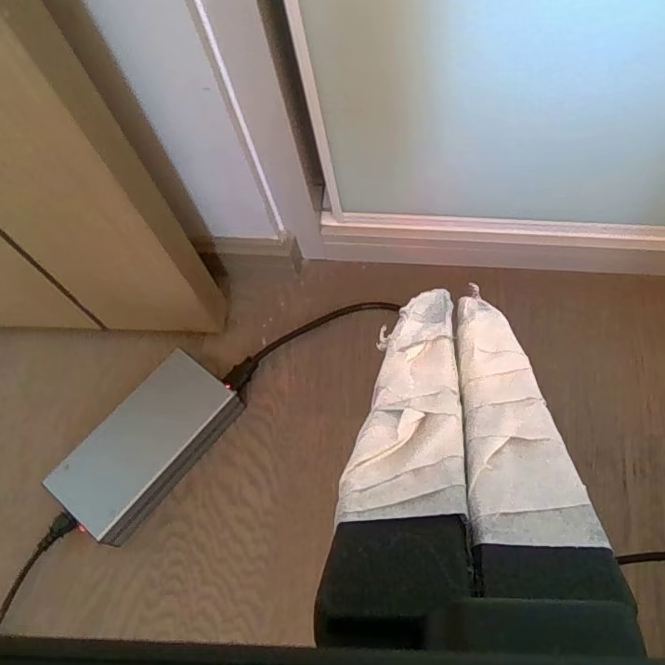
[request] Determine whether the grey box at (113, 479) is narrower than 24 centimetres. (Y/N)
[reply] Y
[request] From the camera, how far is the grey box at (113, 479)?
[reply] 66.8 centimetres
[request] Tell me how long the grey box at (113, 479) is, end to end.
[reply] 21.0 centimetres
